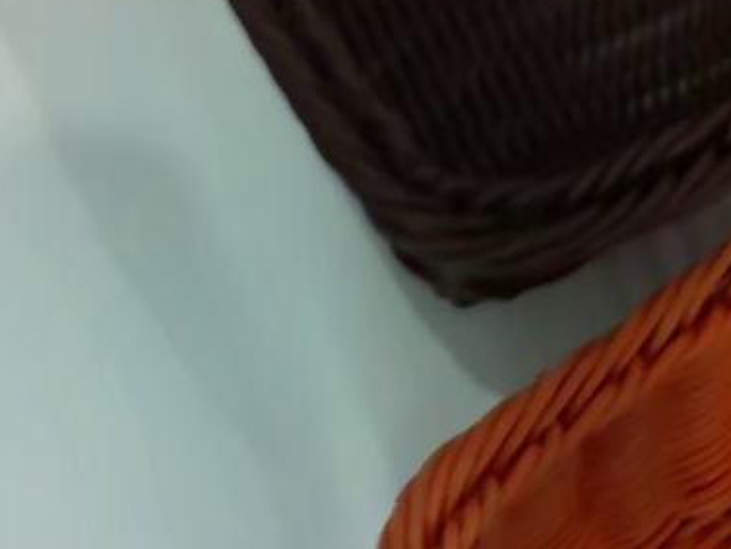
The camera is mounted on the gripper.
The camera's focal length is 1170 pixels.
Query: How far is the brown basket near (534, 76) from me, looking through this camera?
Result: around 34.7 cm
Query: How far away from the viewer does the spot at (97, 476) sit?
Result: around 29.3 cm
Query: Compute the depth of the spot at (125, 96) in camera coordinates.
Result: around 33.7 cm
